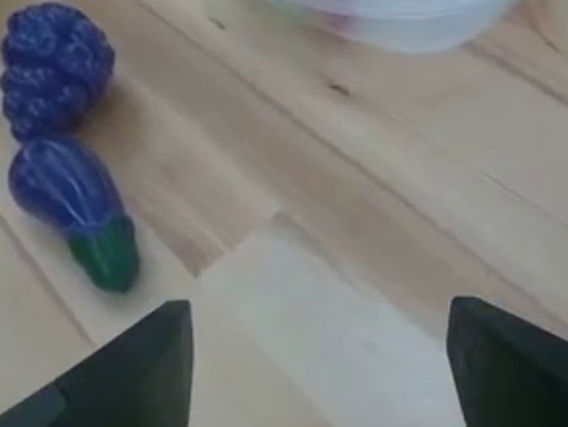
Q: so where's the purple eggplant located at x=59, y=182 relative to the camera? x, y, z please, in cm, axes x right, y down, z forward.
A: (-7.7, -1.1, 24.5)
